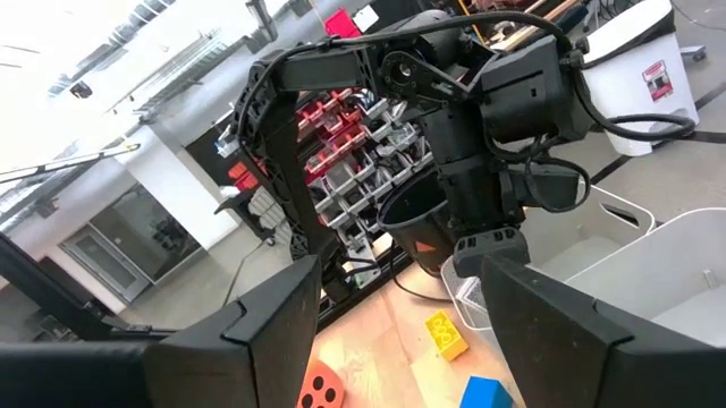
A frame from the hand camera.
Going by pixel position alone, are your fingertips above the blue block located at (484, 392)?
yes
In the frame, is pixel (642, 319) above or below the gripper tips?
below
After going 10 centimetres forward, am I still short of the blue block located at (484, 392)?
yes
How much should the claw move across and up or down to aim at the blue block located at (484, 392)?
10.2 centimetres to the right, then 22.7 centimetres down
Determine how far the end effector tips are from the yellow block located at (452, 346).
36.3 centimetres
